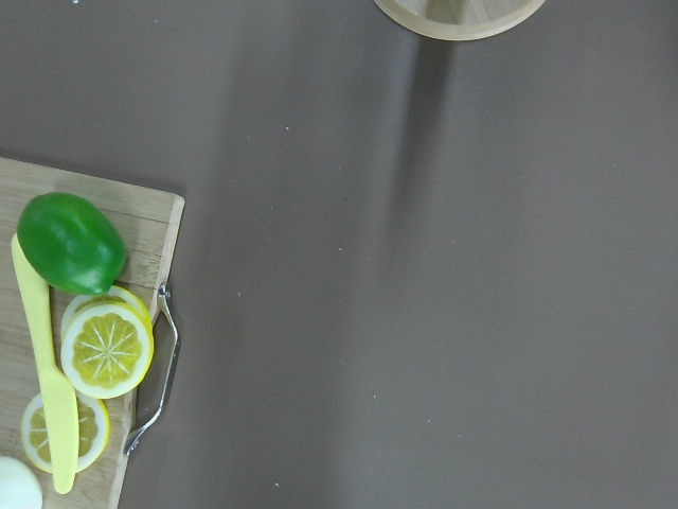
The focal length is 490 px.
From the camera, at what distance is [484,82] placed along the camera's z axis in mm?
332

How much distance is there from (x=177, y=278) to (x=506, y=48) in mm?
274

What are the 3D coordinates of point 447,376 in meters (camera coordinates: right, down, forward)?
(0.071, 0.082, 0.324)

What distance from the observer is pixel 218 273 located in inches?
13.14

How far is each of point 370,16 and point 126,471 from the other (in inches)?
13.85

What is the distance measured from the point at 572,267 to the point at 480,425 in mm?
120

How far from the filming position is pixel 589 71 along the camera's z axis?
0.329 m

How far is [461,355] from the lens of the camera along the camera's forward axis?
0.324 metres

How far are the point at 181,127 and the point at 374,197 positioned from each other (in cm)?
14.2

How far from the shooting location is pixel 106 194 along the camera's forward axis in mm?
328

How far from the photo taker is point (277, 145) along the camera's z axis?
33.6cm

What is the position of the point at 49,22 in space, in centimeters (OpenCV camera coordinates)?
(-20.8, -16.5, 34.8)

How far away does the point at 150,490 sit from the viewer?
32.9 cm

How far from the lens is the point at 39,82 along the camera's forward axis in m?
0.347

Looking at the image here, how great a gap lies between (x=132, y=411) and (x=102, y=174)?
0.163 metres

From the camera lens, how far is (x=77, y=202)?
29.6cm

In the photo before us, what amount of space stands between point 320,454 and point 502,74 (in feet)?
0.927

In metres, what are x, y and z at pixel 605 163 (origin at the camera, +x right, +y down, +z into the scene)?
(0.176, -0.059, 0.326)
